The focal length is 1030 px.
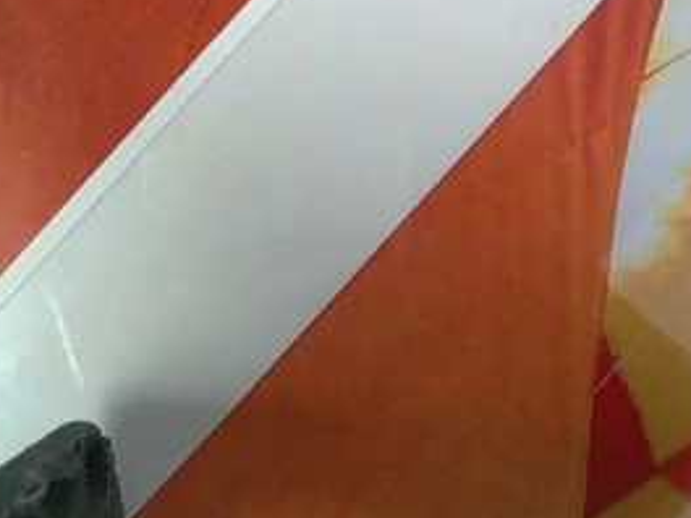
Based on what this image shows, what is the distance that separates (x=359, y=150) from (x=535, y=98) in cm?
1.8

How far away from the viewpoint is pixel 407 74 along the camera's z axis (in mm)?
97

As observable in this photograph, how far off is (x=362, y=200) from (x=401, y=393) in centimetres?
2.0

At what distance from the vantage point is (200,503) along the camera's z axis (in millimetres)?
104

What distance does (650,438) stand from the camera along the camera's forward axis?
105 millimetres

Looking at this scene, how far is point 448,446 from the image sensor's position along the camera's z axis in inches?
4.10

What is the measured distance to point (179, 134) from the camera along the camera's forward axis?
0.097 meters

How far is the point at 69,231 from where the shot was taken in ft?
0.321

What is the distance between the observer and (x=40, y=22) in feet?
0.308

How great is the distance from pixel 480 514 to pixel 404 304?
0.90 inches

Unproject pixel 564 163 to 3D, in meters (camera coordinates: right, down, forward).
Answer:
(0.021, -0.009, 0.099)

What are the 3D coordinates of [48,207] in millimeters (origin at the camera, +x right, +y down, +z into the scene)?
(-27, -5, 97)

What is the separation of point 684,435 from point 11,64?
0.246 ft

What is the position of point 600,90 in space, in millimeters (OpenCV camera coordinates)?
(25, -16, 98)

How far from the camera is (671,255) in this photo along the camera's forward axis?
102mm

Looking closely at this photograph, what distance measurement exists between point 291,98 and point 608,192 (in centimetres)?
3.2

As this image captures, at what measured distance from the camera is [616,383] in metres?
0.104
